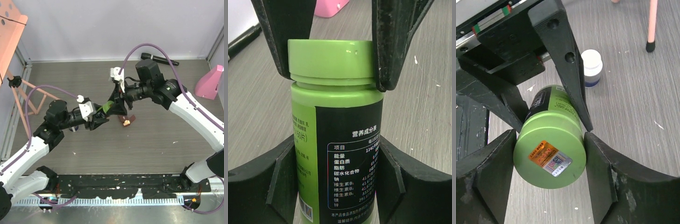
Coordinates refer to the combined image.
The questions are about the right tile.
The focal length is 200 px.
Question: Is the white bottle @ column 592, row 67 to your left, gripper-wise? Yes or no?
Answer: No

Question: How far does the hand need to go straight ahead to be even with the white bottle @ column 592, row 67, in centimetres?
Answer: Approx. 23.1 centimetres

